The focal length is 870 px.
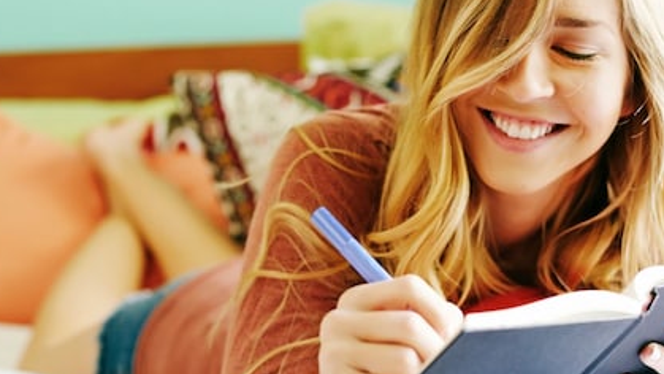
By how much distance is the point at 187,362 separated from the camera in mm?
1074

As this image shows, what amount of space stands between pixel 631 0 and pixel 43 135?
4.09 feet

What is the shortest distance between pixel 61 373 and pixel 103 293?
0.60 ft

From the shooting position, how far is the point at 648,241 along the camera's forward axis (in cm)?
84

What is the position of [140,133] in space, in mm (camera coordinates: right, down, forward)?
(-357, -98, 1637)

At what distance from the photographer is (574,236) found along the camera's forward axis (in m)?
0.88

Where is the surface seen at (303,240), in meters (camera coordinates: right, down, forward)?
(-0.02, 0.05, 0.74)

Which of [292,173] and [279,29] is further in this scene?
[279,29]

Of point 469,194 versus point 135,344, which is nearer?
point 469,194

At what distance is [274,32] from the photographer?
6.72 feet

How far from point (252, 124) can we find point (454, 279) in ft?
2.38

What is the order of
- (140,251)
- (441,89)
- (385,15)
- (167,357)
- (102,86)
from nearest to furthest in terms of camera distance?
1. (441,89)
2. (167,357)
3. (140,251)
4. (385,15)
5. (102,86)

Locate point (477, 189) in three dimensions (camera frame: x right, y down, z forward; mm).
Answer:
(139, 2, 828)

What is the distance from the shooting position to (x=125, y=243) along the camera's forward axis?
1443 mm

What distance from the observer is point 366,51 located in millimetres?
1689

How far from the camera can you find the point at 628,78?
0.79 metres

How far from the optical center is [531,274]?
90 centimetres

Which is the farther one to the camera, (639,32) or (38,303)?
(38,303)

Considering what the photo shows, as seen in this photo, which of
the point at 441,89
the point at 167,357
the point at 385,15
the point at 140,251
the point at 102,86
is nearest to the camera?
the point at 441,89

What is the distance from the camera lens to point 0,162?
1.61m

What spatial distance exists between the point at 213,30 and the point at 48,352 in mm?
1050

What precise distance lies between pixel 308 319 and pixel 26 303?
96 centimetres

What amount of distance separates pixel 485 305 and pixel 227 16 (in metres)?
1.41
